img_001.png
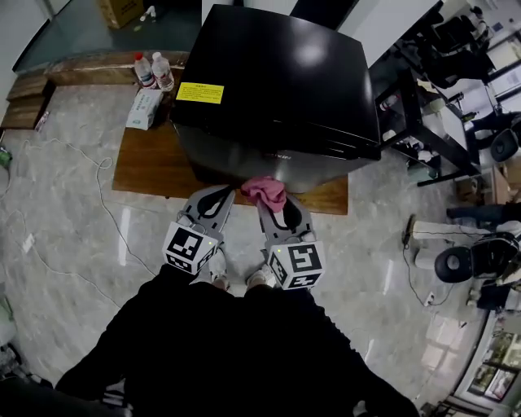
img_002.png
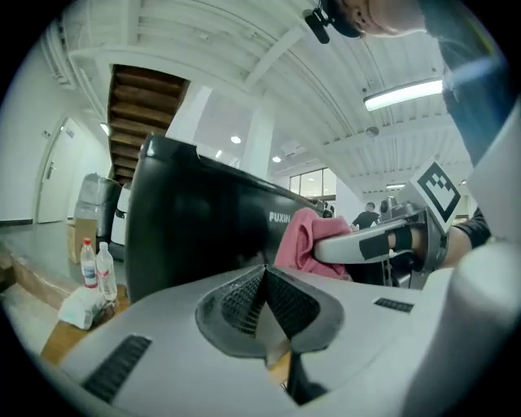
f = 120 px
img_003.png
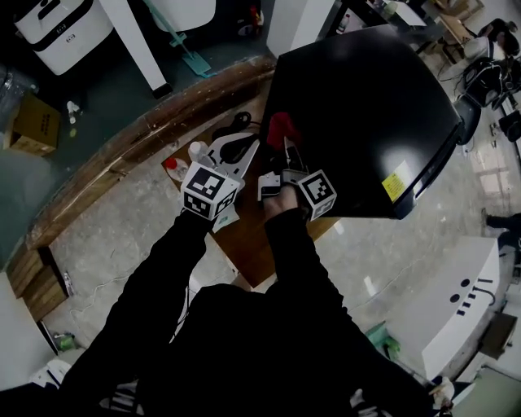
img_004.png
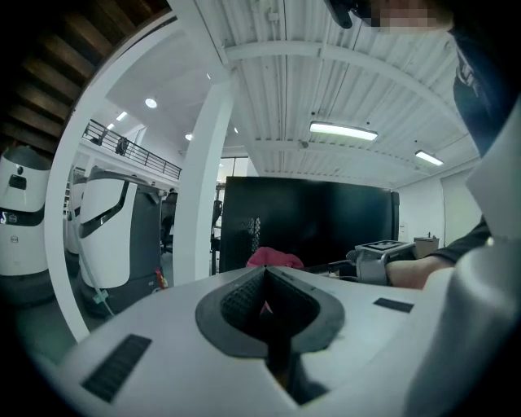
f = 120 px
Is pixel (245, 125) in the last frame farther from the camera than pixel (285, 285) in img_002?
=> yes
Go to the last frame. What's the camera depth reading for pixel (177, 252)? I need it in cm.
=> 89.0 cm
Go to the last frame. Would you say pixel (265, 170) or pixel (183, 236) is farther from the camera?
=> pixel (265, 170)
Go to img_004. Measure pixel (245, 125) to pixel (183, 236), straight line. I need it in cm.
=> 201.1 cm
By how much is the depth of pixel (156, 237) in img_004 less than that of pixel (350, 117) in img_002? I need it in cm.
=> 63.5 cm
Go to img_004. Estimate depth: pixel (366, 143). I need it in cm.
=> 216.0 cm
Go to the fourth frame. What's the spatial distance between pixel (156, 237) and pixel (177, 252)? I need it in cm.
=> 26.0 cm
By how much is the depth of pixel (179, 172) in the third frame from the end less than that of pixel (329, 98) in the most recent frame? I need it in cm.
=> 125.6 cm
